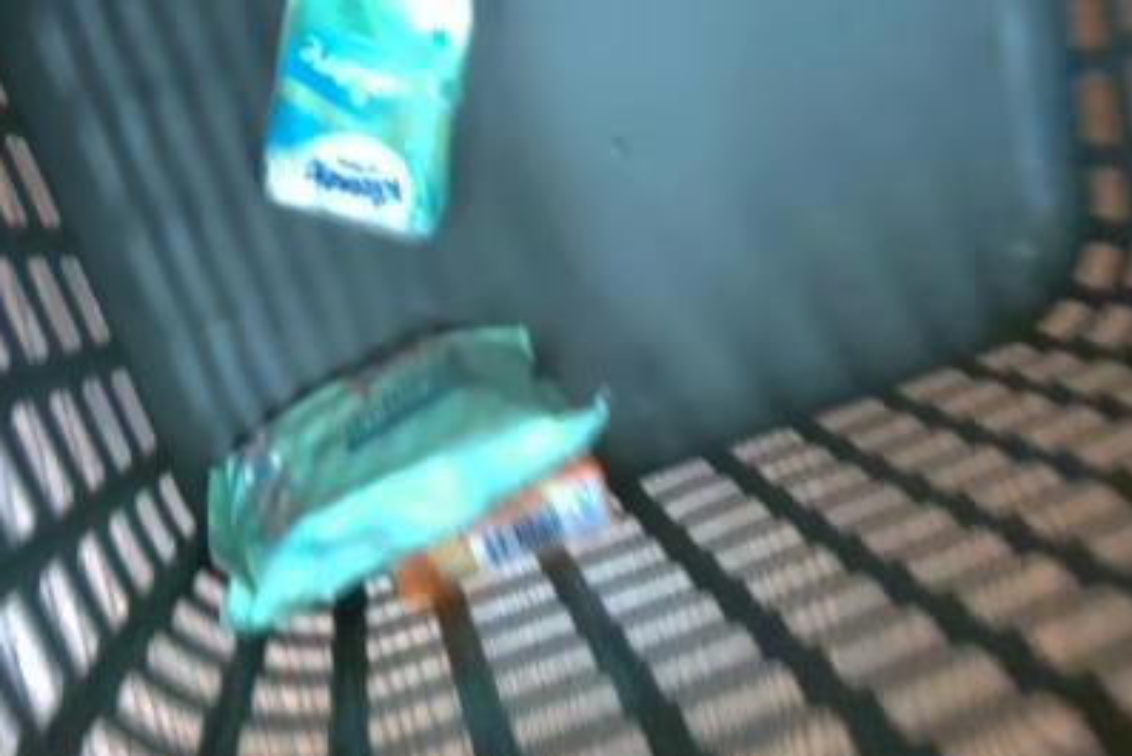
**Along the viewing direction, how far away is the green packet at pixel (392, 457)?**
28.0 cm

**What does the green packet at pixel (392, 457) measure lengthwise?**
11.5 cm

